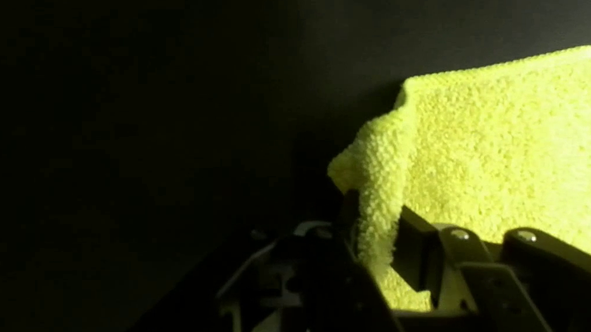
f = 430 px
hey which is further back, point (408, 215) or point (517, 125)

Point (517, 125)

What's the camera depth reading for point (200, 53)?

16.3 cm

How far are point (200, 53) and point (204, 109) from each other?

2.1 cm

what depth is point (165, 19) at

16.1 cm

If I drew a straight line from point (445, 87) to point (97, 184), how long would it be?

14.1 cm

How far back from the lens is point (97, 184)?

16.3 cm

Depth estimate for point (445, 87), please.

17.0 cm

